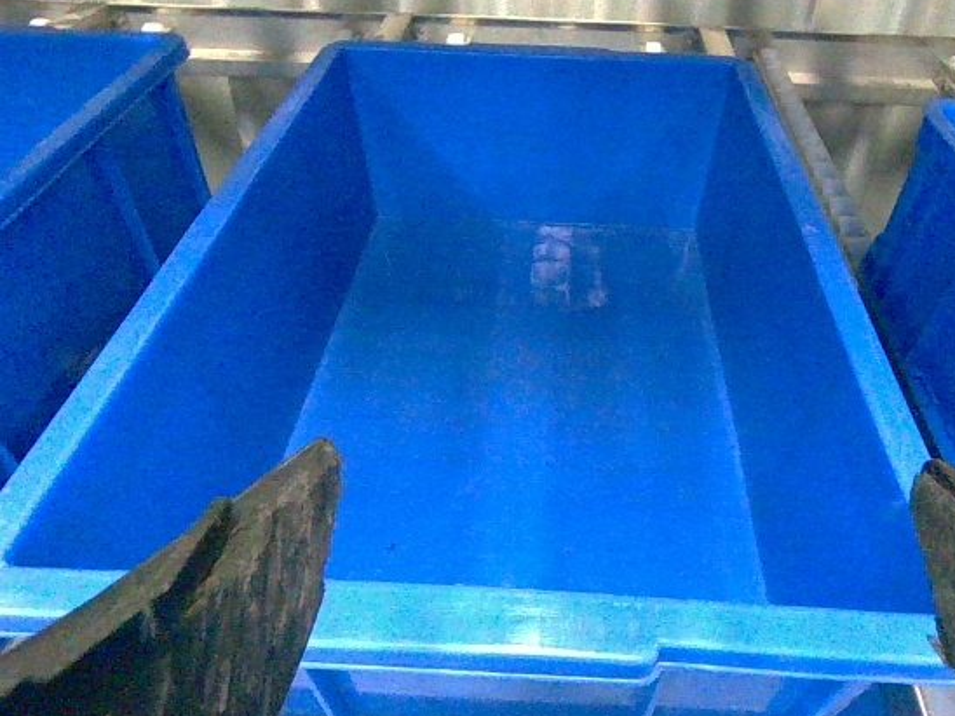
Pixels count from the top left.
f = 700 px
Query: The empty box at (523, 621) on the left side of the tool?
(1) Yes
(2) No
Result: 1
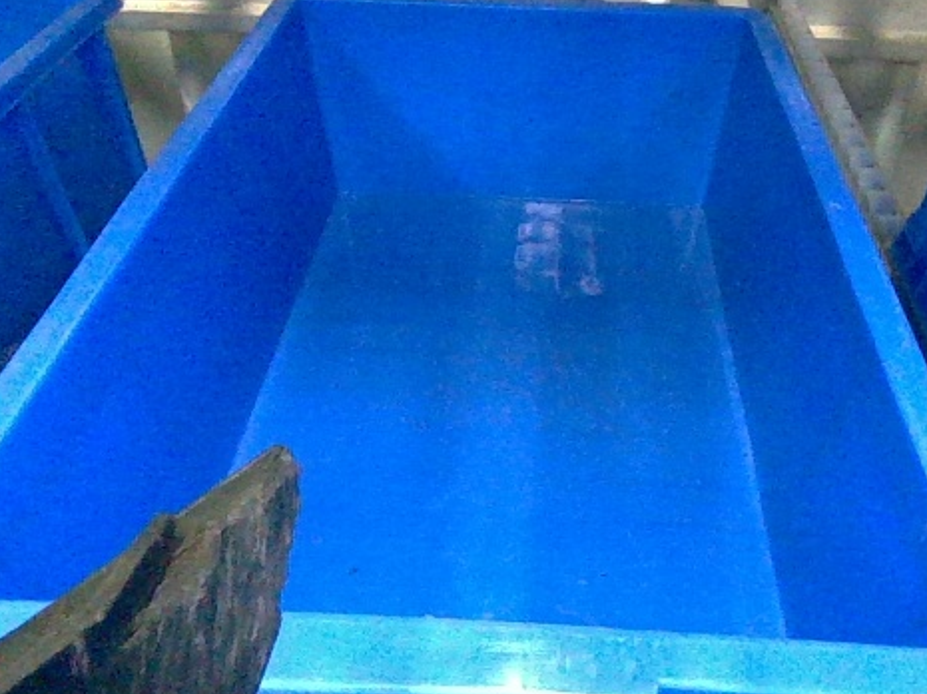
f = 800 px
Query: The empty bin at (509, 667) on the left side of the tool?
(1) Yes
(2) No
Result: 1
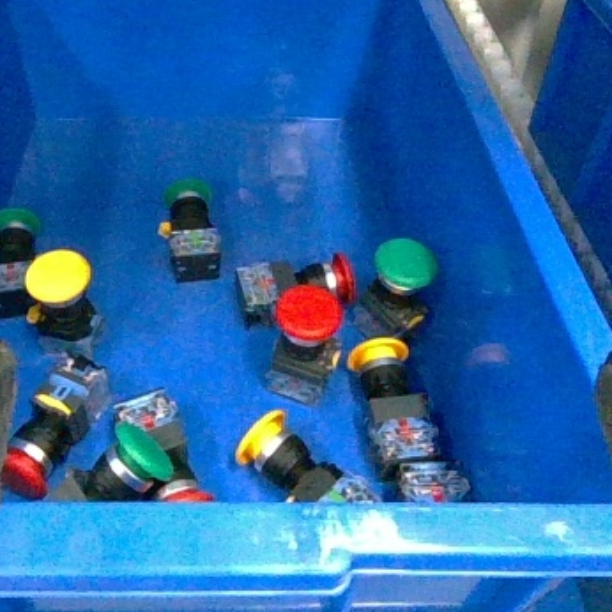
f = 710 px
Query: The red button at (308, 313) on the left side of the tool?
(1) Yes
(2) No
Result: 2
